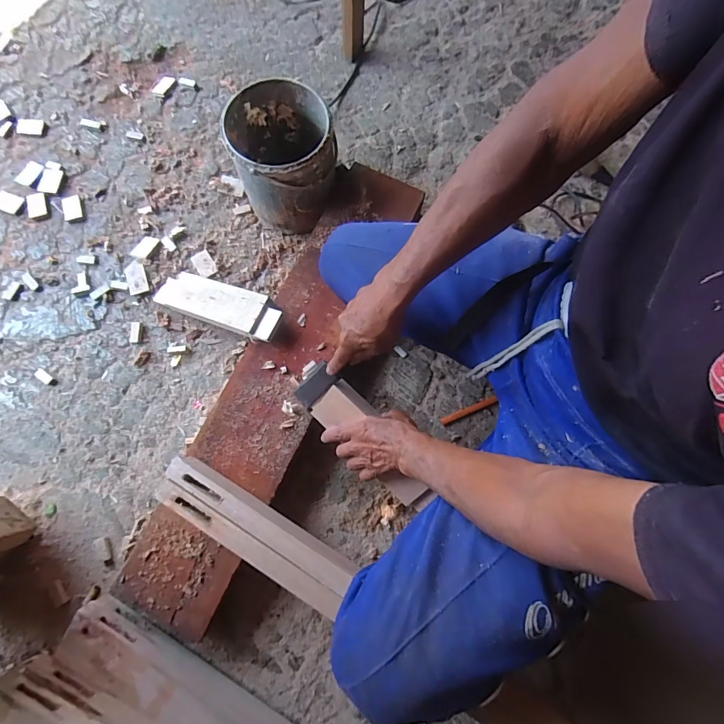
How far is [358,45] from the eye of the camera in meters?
0.897

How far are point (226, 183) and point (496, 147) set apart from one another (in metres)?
0.659

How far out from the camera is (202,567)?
0.583 meters

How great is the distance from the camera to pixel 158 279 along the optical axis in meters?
0.749

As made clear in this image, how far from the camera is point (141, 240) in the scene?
2.580 feet

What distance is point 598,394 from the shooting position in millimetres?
332

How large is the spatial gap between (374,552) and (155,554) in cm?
33.3

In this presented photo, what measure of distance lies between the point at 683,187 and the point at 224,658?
775 millimetres

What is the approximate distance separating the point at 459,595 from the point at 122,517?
55.8 centimetres

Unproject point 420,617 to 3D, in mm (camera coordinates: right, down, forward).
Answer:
(57, 247, 382)

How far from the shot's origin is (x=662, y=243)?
235 millimetres

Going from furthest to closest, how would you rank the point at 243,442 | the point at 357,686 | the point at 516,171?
the point at 243,442, the point at 357,686, the point at 516,171

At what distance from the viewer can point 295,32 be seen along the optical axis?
3.027 feet

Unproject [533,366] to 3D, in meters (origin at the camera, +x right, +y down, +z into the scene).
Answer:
(0.184, 0.004, 0.422)

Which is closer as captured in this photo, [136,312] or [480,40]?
[136,312]

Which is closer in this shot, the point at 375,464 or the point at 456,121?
the point at 375,464

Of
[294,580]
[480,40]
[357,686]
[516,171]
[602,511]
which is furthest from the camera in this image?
[480,40]

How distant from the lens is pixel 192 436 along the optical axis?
68.7cm

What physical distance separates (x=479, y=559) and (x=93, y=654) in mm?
548

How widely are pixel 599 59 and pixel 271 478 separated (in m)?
0.603

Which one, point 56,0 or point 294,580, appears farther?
point 56,0

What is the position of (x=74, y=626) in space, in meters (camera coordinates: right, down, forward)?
(-0.400, 0.367, 0.548)

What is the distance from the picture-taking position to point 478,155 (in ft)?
1.138
